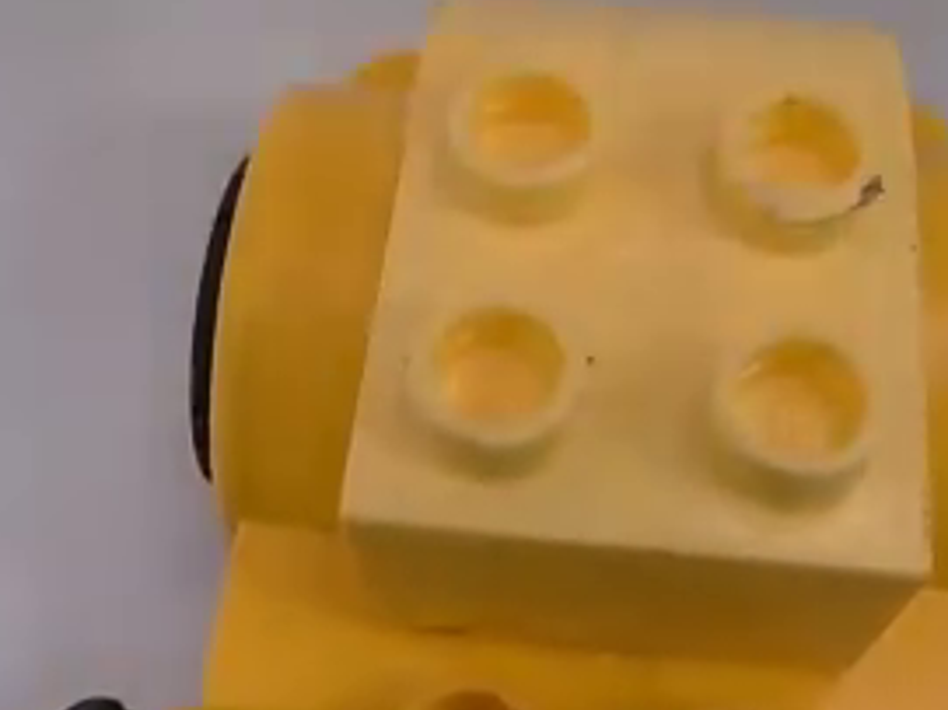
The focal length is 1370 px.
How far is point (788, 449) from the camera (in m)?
0.074
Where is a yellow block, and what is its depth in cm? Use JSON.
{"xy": [645, 414], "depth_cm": 7.5}
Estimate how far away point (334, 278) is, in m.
0.086
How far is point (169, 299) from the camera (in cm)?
11.8
